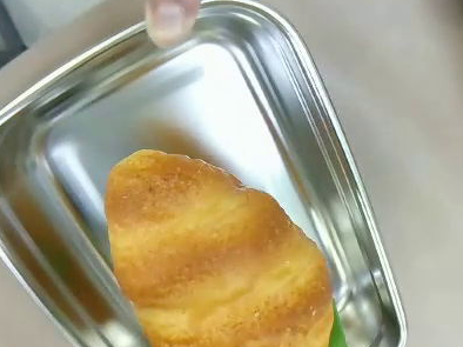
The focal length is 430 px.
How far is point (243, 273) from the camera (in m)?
0.10
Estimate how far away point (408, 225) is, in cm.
22.5
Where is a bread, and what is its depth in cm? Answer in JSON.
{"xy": [217, 295], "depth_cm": 10.1}
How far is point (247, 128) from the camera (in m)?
0.19
